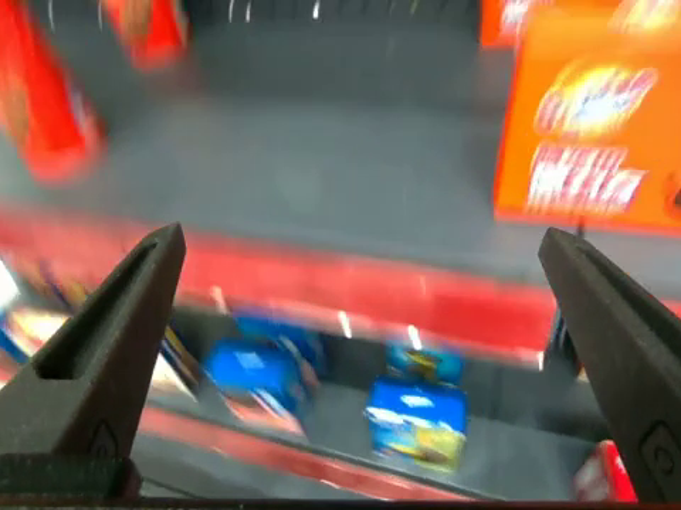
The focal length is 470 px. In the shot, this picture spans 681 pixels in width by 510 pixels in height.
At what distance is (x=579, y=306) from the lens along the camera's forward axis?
0.11 meters

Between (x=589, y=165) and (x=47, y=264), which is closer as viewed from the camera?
(x=589, y=165)

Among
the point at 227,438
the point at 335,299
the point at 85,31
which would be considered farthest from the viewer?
the point at 227,438

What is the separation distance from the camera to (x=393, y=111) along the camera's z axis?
1.126 feet

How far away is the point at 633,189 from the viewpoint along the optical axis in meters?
0.23

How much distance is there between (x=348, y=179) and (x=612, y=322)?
0.730ft

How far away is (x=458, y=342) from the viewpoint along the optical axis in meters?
0.27

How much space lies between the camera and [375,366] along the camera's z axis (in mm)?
650

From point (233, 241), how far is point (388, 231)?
0.09 meters

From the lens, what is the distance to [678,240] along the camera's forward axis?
9.24 inches

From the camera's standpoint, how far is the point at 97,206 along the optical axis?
12.52 inches

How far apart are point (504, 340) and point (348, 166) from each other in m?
0.14

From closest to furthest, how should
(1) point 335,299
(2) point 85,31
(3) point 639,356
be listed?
(3) point 639,356
(1) point 335,299
(2) point 85,31

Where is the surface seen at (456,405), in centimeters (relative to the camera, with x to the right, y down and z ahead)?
(11.8, 15.5, 48.2)

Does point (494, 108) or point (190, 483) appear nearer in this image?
point (494, 108)

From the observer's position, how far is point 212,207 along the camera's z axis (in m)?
0.30

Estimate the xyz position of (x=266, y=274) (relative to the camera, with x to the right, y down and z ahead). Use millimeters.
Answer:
(-45, 11, 281)

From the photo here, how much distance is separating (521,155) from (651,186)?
0.201ft

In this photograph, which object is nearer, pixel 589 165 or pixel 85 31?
pixel 589 165

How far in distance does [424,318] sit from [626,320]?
0.569 ft

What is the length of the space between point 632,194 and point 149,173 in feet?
0.98

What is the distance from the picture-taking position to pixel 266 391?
52.6cm

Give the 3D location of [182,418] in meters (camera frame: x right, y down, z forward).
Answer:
(-0.213, 0.220, 0.622)
